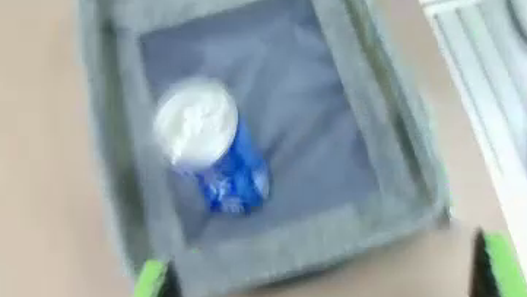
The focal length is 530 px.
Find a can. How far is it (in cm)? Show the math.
Location: (202, 135)
Edge pixels: (172, 167), (247, 130)
Apparent size = sqrt((247 - 172)**2 + (167 - 130)**2) = 84 px
Real size ~ 5.0 cm
Distance = focal length * real size / apparent size = 530 * 5.0 / 84 = 31.5 cm
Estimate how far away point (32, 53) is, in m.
0.478
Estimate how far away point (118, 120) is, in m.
0.415
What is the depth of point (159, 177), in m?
0.422
